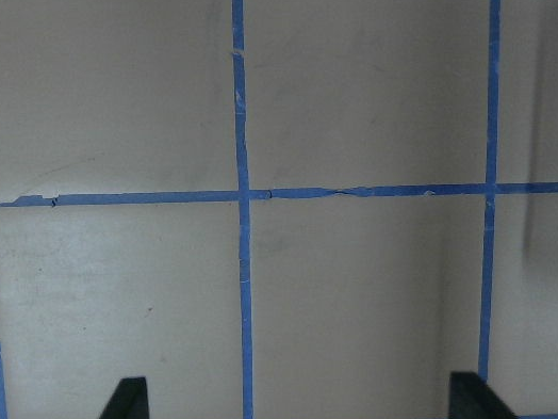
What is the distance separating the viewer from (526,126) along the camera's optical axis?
47.7cm

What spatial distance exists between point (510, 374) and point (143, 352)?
14.54 inches

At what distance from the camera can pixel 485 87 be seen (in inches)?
18.51

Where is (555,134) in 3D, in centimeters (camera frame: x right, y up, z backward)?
(26.2, 7.1, -48.0)

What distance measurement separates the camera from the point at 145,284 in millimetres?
476

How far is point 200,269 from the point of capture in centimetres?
47.7

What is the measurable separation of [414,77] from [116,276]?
1.114ft

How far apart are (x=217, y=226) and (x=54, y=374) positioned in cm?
22.0

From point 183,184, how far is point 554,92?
36.0 centimetres

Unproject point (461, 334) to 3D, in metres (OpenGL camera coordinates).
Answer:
(0.181, -0.124, -0.501)

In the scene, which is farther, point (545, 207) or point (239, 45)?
point (545, 207)

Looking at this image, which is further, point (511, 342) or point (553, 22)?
point (511, 342)

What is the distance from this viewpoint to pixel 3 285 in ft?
1.535

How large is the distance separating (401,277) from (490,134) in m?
0.159

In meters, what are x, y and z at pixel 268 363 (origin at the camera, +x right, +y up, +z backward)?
(-0.010, -0.153, -0.493)

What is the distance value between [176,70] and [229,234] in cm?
16.0

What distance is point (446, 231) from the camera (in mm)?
486

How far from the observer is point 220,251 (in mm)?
476

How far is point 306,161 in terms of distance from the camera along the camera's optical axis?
470mm

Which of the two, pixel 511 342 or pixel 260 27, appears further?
pixel 511 342

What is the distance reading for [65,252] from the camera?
0.467 metres
